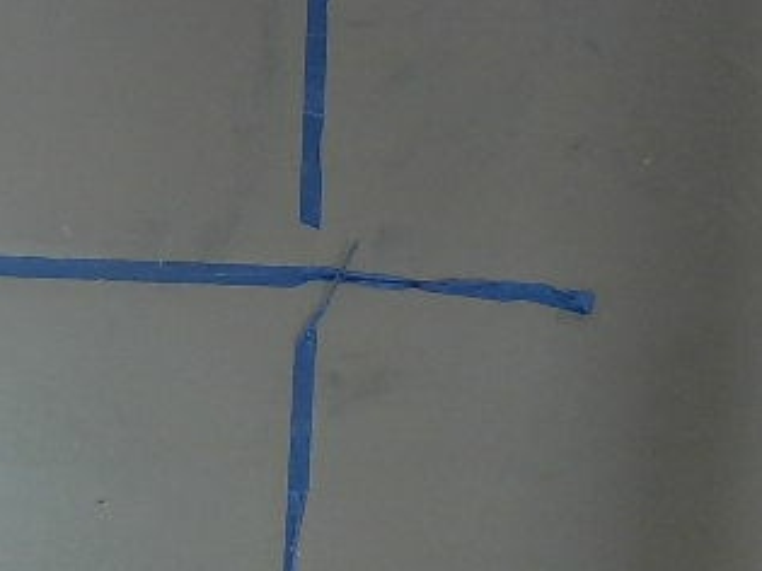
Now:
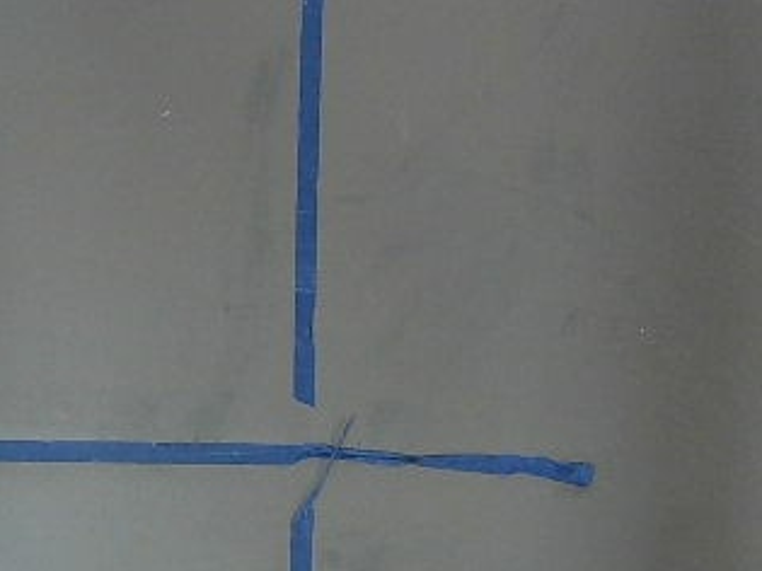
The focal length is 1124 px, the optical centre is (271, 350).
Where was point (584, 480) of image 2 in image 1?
[584, 308]
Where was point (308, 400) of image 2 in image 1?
[314, 223]
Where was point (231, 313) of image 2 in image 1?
[239, 134]
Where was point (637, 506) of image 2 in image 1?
[636, 336]
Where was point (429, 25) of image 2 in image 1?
out of view
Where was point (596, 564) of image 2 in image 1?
[594, 392]
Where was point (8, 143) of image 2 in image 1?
out of view
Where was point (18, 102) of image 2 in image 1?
out of view
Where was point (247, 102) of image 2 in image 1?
out of view
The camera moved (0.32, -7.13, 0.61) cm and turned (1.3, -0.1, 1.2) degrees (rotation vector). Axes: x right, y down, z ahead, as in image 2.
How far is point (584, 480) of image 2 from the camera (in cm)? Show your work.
Match in image 1: (584, 308)
Lens distortion: small
Without the rotation = (584, 308) rotated by (-1.3, 0.1, -1.2) degrees = (585, 327)
Shift in y = 327 - 480 = -153 px
Pixels from centre = 327 - 350 = -23 px
Depth = (focal length * move down - pixels from centre * move ahead) / shift = (1124 * (-7.13) - (-23) * 0.61) / (-153) = (-8014.12 - (-14.03)) / (-153) = -8000.09 / (-153) = 52.3 cm
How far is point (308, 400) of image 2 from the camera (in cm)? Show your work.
Match in image 1: (314, 223)
Lens distortion: small
Without the rotation = (314, 223) rotated by (-1.3, 0.1, -1.2) degrees = (313, 248)
Shift in y = 248 - 400 = -152 px
Pixels from centre = 248 - 350 = -102 px
Depth = (focal length * move down - pixels from centre * move ahead) / shift = (1124 * (-7.13) - (-102) * 0.61) / (-152) = (-8014.12 - (-62.22)) / (-152) = -7951.9 / (-152) = 52.3 cm
